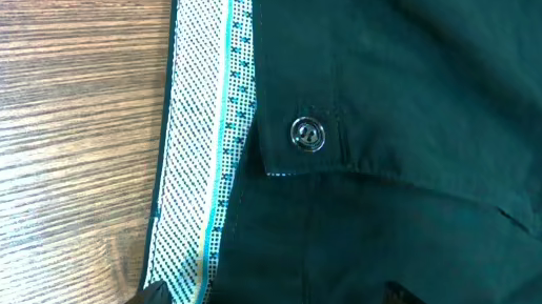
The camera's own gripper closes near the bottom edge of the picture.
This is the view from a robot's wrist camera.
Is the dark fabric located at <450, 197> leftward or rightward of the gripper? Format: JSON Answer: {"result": "right"}
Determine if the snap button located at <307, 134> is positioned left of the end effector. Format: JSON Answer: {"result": false}
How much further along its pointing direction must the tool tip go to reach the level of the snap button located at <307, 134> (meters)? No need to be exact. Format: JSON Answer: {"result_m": 0.06}
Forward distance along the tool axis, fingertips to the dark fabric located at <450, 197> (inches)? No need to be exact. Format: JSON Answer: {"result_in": 3}
